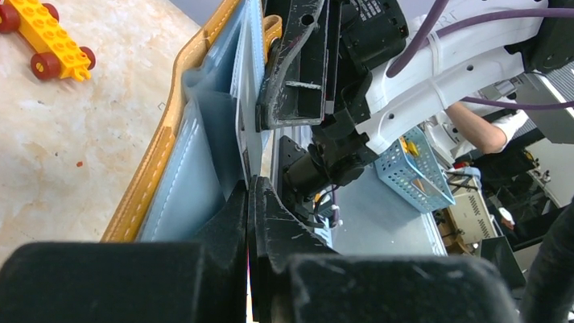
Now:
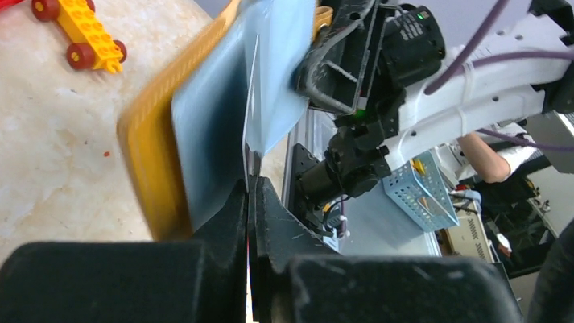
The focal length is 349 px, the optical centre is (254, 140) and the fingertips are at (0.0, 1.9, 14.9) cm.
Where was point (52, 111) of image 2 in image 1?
[18, 125]
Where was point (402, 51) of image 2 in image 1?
[362, 32]
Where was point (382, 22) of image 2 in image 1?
[338, 13]
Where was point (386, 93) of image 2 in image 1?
[351, 79]
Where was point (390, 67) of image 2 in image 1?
[351, 51]
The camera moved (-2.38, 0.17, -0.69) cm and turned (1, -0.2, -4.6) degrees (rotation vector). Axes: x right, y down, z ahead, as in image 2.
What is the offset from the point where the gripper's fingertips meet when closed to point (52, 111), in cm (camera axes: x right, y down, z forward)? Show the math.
Same point in image 1: (18, 125)
Lens distortion: small
Without the rotation = (18, 125) rotated by (-1, 0.2, 4.6) degrees = (22, 112)
Parallax in x = 22 - 52 = -30 px
Pixels from centre = 22 - 254 = -232 px
Depth = (focal length * move right - pixels from centre * move ahead) / parallax = (349 * (-2.38) - (-232) * (-0.69)) / (-30) = (-830.62 - 160.08) / (-30) = -990.7 / (-30) = 33.0 cm
Right of the camera ~ -19.3 cm
Down from the camera ~ -2.7 cm
From the fingertips = (right, down, depth) - fingertips = (-19.3, -2.7, 33.0) - (0.0, 1.9, 14.9) = (-19.3, -4.6, 18.1) cm
Between the fingers? no
